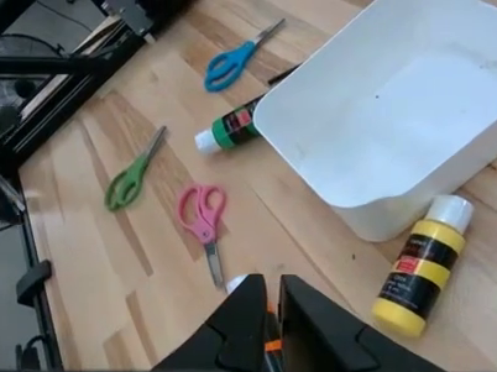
**Question:** which way to nudge the arm for the blue-handled scissors, left or right
Use a full sentence.
**Answer:** With the gripper as reference, the blue-handled scissors sit to the left.

**Question:** Quick one: fingertip distance to the yellow bottle? Reply in plain English.
**Answer:** Straight-line range from the fingertips to the yellow bottle: 18.6 centimetres.

**Question:** What is the depth gap between the gripper fingertips and the blue-handled scissors, along the approach direction only? Use a full sentence.
**Answer:** In the pointing direction, the distance still to close between the jaws and the blue-handled scissors is 44.0 centimetres.

**Question:** In the end effector frame, what up/down move lines me up with the blue-handled scissors? Use a full sentence.
**Answer:** In the gripper frame, the vertical correction needed to align with the blue-handled scissors is 6.5 centimetres up.

